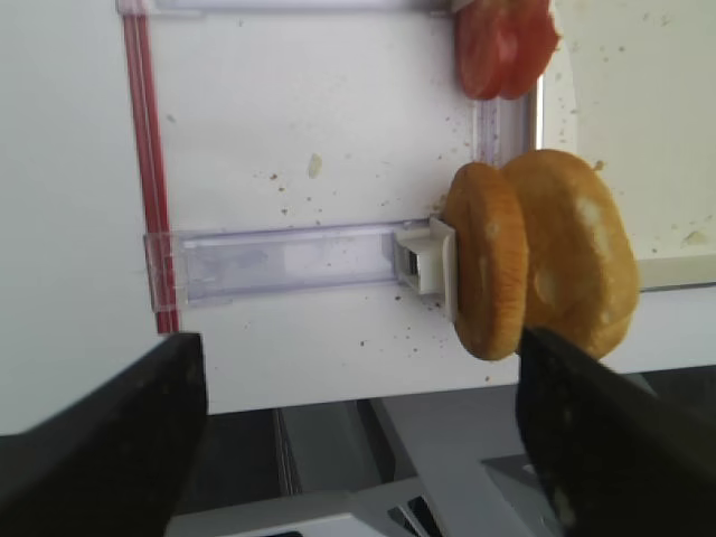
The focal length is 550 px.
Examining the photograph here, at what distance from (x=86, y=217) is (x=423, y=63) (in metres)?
0.179

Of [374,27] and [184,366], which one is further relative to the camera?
[374,27]

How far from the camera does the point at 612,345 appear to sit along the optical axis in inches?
8.35

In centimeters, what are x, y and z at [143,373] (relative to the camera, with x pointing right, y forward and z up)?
(-3.8, 9.6, -2.3)

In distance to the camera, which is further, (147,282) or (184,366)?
(147,282)

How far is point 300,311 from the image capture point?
0.945 ft

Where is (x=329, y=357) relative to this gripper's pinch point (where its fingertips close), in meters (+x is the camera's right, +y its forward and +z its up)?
(-0.017, 0.175, -0.034)

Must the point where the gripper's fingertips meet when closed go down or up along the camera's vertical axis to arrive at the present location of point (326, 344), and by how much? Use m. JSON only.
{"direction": "down", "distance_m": 0.026}

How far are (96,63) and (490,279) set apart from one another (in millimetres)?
198

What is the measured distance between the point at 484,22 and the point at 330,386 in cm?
19.6

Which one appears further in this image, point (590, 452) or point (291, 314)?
point (291, 314)

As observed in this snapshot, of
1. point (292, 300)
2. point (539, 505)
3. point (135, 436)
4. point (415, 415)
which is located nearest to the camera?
point (135, 436)

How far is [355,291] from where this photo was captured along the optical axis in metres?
0.291

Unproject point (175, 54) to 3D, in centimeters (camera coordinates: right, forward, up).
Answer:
(-8.5, 25.4, 8.7)

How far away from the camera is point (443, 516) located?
1.614ft

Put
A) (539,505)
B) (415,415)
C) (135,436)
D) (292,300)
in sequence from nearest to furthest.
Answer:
(135,436) < (292,300) < (539,505) < (415,415)

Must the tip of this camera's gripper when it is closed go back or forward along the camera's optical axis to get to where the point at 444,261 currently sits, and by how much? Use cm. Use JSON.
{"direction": "forward", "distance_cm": 11.7}

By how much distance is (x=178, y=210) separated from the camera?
0.267 meters

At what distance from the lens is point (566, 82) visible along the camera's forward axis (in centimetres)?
28.4

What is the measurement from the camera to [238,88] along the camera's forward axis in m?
0.261

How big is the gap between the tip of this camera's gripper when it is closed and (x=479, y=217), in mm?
111

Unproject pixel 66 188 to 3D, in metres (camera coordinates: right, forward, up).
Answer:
(-0.136, 0.258, 0.025)

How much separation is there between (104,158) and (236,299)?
0.091 metres

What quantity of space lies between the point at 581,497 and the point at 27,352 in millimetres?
267

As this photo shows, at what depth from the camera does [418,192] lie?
0.285m

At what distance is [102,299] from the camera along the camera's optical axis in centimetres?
27.0

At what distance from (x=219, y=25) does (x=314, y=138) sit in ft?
0.219
